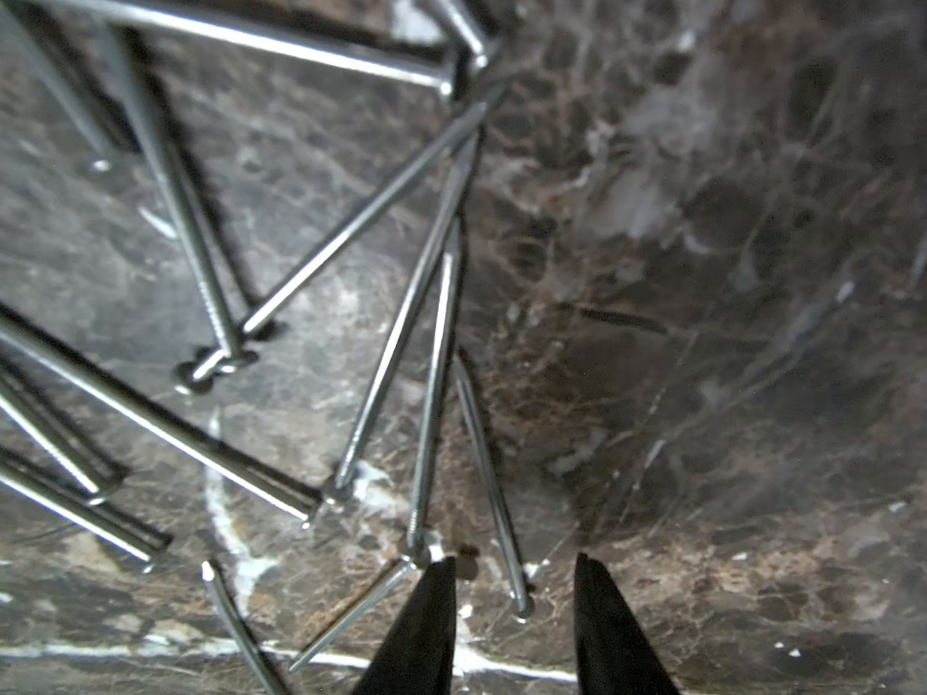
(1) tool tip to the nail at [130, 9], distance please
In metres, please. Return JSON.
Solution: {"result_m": 0.113}
